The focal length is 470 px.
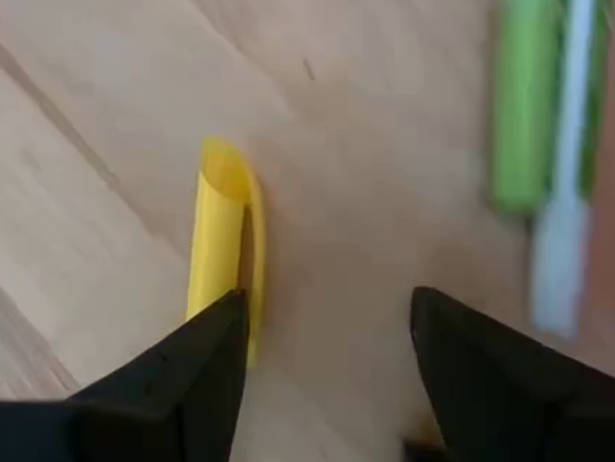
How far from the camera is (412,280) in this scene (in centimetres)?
11.5

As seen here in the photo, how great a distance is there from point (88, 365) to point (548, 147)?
0.427 ft

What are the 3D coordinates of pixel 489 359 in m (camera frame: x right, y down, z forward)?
(0.028, 0.020, 0.073)

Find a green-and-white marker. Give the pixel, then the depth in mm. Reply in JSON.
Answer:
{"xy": [532, 109], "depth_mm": 101}

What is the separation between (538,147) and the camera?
0.102m

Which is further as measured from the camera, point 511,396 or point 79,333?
point 79,333

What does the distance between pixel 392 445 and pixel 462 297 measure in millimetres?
41

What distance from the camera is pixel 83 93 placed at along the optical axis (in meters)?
0.127

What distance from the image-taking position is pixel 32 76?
0.129 meters

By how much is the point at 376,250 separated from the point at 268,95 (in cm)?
4.8

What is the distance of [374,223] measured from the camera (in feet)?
0.381

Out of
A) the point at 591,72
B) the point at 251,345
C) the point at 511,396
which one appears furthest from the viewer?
the point at 251,345

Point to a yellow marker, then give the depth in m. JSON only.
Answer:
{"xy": [222, 231], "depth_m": 0.112}

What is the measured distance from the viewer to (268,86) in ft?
0.390

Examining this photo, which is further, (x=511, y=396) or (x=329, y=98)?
(x=329, y=98)

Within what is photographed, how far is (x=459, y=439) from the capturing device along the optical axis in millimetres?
84

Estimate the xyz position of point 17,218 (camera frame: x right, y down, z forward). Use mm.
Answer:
(-85, -4, 131)

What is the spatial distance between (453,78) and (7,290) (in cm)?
13.6

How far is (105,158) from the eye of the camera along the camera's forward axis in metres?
0.127
